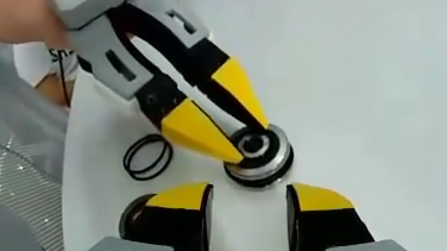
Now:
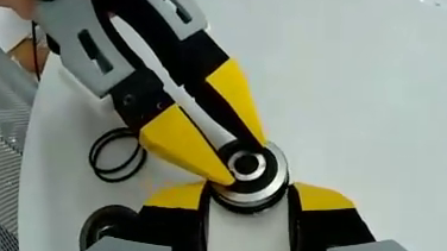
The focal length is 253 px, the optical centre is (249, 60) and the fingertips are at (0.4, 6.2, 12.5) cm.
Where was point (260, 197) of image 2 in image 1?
[266, 170]
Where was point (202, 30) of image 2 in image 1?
[205, 38]
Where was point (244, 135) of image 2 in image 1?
[249, 120]
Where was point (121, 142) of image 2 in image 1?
[152, 145]
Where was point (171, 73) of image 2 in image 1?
[184, 75]
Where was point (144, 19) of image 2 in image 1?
[157, 35]
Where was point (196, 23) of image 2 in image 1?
[200, 33]
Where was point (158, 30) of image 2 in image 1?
[169, 42]
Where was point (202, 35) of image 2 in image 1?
[206, 42]
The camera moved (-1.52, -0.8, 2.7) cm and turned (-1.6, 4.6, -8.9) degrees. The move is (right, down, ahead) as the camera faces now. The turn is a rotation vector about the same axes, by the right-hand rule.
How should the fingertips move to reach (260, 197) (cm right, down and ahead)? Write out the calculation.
Same point in image 1: (266, 170)
Lens distortion: too large to triangulate
Estimated depth ≈ 10.8 cm
Right of the camera ≈ 0.5 cm
Down from the camera ≈ 6.5 cm
From the fingertips = (right, down, depth) - fingertips = (0.5, 6.5, 10.8) - (0.4, 6.2, 12.5) = (0.1, 0.3, -1.7) cm
Would the fingertips close on that exact spot? yes
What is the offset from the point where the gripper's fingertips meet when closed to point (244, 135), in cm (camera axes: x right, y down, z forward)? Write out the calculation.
Same point in image 1: (249, 120)
Lens distortion: small
With the camera's turn undone = (249, 120) rotated by (1.6, -4.6, 8.9) degrees = (220, 111)
Shift in x = 220 - 244 = -24 px
Pixels from centre = 220 - 249 = -29 px
Depth = (focal length · move right - pixels from centre · move ahead) / shift = (253 · (-1.52) - (-29) · 2.7) / (-24) = (-384.56 - (-78.3)) / (-24) = -306.26 / (-24) = 12.8 cm
Right of the camera = (x - centre x) · depth / focal length = (244 - 249) · 12.8 / 253 = -0.3 cm
Down from the camera = (y - centre y) · depth / focal length = (135 - 60) · 12.8 / 253 = 3.8 cm
From the fingertips = (right, down, depth) - fingertips = (-0.3, 3.8, 12.8) - (0.4, 6.2, 12.5) = (-0.7, -2.4, 0.3) cm
Would the fingertips close on that exact spot? no
